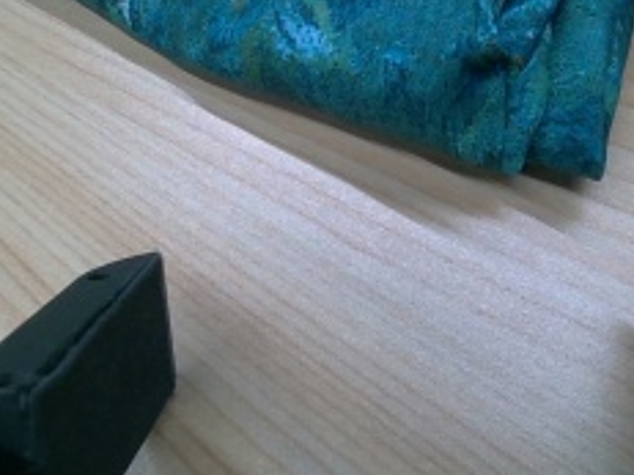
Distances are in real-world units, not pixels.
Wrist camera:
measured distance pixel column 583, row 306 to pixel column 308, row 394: 5 centimeters.
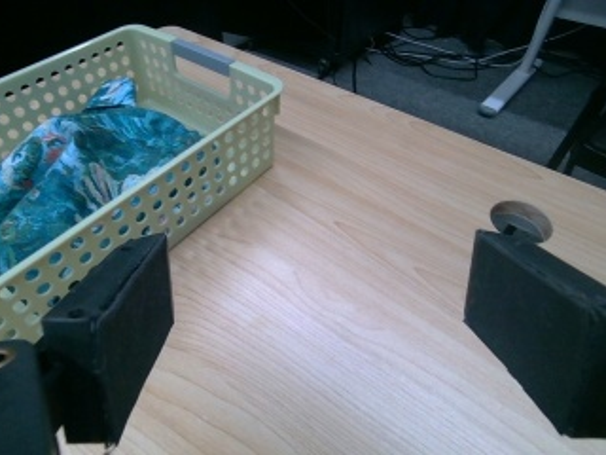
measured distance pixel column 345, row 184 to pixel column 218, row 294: 16 centimeters.
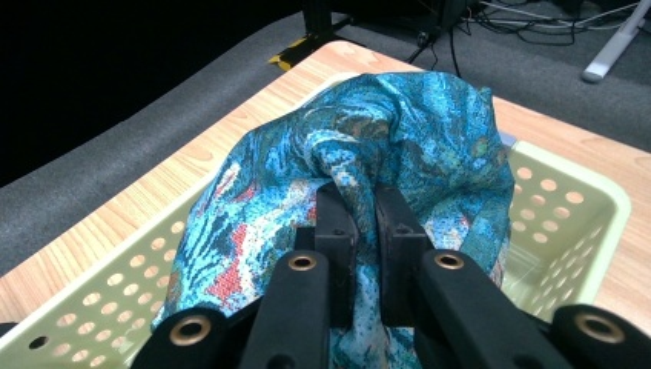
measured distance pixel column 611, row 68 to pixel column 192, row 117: 171 centimeters.
